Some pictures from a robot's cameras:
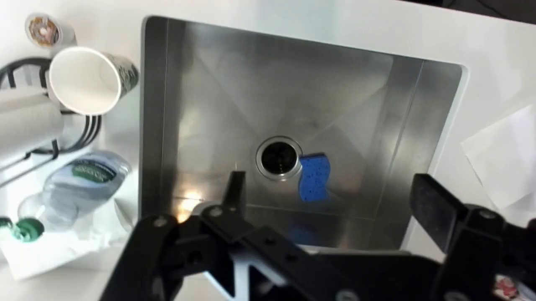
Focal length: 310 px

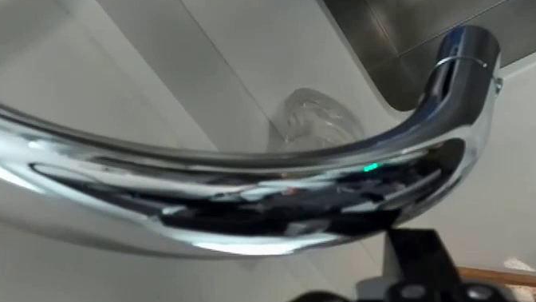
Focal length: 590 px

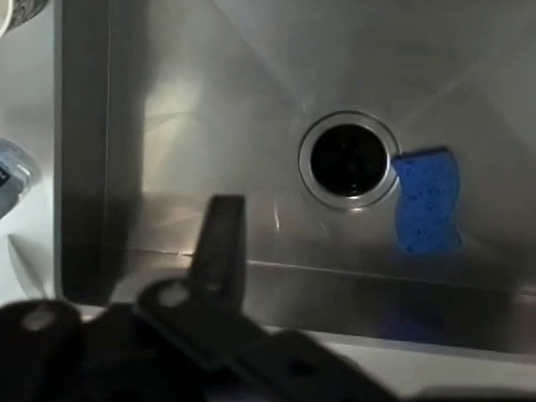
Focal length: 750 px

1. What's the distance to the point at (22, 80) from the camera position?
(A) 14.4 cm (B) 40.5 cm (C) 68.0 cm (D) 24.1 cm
C
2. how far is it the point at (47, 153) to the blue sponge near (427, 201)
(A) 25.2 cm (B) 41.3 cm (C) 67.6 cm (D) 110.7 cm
B
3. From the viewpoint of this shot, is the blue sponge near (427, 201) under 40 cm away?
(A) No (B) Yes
A
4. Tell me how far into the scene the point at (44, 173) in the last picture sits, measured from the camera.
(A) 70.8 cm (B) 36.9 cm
A
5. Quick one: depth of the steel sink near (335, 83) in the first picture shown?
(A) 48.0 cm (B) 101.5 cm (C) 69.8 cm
C
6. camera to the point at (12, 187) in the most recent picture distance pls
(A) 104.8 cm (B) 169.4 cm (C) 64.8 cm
C
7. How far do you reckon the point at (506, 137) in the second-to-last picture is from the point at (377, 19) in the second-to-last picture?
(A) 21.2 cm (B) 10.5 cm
A
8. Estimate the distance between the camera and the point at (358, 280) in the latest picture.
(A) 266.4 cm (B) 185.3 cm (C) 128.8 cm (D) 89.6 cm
D
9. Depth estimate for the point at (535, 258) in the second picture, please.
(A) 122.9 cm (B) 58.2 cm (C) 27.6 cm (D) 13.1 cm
B
